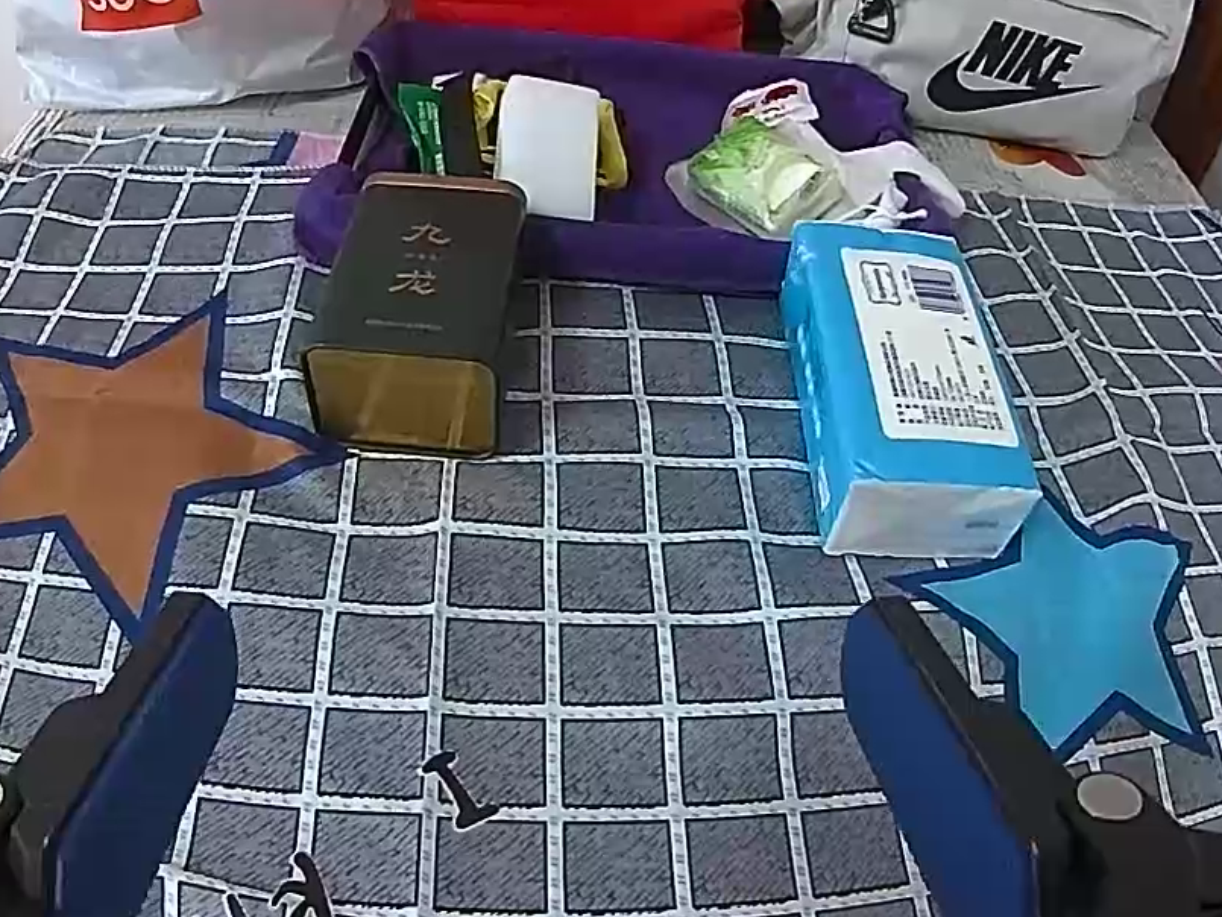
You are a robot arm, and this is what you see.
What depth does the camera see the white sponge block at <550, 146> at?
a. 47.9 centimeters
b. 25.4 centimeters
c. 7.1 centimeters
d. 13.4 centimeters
a

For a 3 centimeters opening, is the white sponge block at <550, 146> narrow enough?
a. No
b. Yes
a

